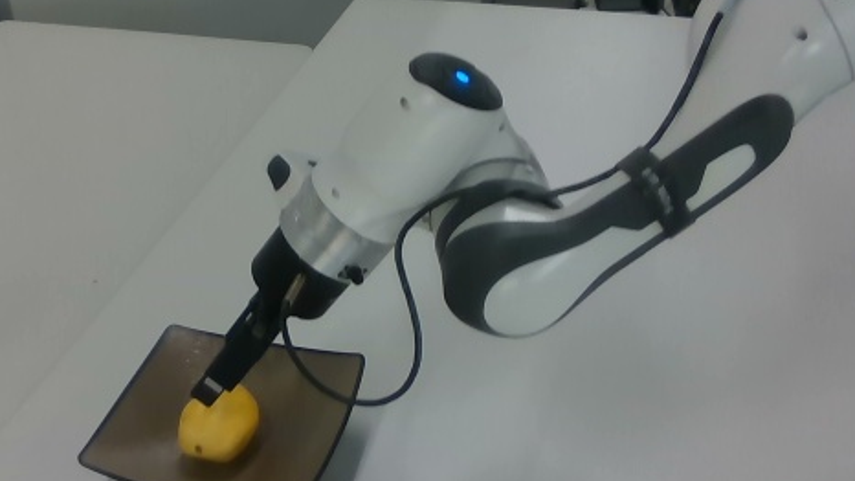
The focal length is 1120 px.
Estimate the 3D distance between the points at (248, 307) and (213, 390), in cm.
7.4
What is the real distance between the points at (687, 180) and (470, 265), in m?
0.153
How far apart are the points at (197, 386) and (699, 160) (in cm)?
43.0
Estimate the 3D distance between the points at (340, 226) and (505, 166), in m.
0.129
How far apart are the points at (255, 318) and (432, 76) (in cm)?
24.2
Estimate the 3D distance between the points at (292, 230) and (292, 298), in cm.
5.8
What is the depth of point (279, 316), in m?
0.888
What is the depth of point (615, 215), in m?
0.753
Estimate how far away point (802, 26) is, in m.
0.736
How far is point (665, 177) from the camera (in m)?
0.744
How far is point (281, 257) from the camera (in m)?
0.869
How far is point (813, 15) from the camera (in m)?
0.733
